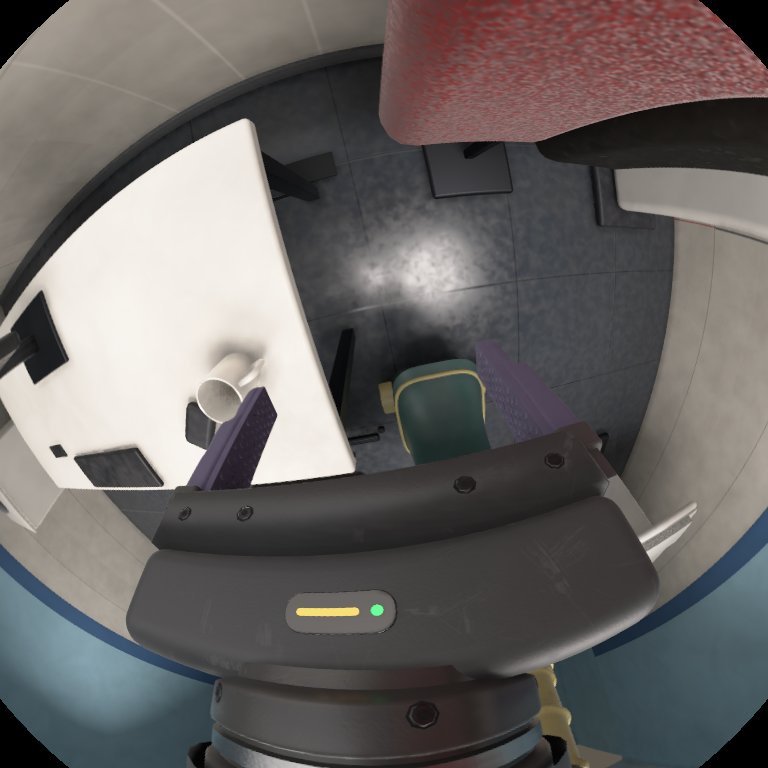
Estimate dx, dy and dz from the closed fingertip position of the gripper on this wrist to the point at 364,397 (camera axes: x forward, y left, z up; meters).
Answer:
(1.264, 0.085, -0.066)

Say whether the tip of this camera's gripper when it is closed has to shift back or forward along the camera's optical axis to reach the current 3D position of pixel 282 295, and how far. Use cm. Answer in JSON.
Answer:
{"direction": "forward", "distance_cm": 27.9}

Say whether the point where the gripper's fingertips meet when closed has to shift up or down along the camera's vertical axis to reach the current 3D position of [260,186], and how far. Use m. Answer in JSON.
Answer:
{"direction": "up", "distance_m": 0.287}

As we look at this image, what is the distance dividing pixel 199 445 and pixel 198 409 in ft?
0.305

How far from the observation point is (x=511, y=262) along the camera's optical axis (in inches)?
43.85

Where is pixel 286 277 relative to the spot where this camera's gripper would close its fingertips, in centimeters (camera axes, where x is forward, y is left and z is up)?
(26.8, 14.2, 16.1)

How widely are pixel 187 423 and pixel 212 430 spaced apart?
0.188 ft

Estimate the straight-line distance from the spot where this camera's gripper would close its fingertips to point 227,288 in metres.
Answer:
0.391

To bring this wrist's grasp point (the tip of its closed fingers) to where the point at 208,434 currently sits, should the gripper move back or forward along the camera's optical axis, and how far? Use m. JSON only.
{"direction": "forward", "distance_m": 0.374}

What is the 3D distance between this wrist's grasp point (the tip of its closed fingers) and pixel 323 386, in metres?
0.382

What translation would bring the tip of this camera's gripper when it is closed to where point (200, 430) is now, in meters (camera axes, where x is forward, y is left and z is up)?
(0.367, 0.362, -0.095)

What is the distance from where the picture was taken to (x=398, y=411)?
113.0cm

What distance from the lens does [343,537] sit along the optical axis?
52 millimetres

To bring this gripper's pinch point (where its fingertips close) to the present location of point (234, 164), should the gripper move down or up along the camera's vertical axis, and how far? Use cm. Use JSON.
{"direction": "up", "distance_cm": 32.3}

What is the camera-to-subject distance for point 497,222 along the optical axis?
102.9 centimetres

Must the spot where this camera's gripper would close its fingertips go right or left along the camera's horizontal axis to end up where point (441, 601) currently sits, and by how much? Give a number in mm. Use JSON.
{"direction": "right", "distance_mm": 16}

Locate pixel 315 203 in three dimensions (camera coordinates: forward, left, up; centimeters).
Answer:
(97.6, 26.1, 68.7)

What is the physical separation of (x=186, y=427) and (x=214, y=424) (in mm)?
70

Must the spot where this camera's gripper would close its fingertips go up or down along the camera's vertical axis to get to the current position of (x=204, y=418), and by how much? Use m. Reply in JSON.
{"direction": "down", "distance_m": 0.069}

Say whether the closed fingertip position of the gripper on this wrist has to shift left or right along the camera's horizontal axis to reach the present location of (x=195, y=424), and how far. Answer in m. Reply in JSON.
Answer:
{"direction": "left", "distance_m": 0.369}
